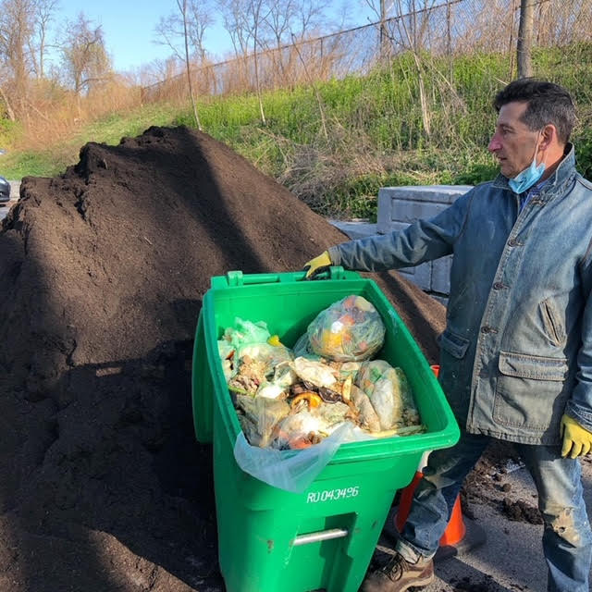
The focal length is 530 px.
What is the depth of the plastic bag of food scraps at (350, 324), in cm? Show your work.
Opposite edges: (306, 331), (385, 331)
Real size ≈ 33.0 cm
Apparent size = 385 - 306 = 79 px
Distance from the camera = focal length * real size / apparent size = 530 * 33.0 / 79 = 221.4 cm
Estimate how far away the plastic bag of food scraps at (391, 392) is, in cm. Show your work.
Opposite edges: (371, 360), (405, 433)
Real size ≈ 29.8 cm
Apparent size = sqrt((405 - 371)^2 + (433 - 360)^2) = 81 px
Distance from the camera = focal length * real size / apparent size = 530 * 29.8 / 81 = 195.0 cm
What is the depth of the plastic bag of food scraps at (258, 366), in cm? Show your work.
Opposite edges: (223, 370), (292, 370)
Real size ≈ 28.2 cm
Apparent size = 292 - 223 = 69 px
Distance from the camera = focal length * real size / apparent size = 530 * 28.2 / 69 = 216.6 cm
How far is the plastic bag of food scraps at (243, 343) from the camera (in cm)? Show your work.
Opposite edges: (222, 366), (266, 324)
Real size ≈ 26.4 cm
Apparent size = sqrt((266 - 222)^2 + (366 - 324)^2) = 61 px
Distance from the camera = focal length * real size / apparent size = 530 * 26.4 / 61 = 229.4 cm
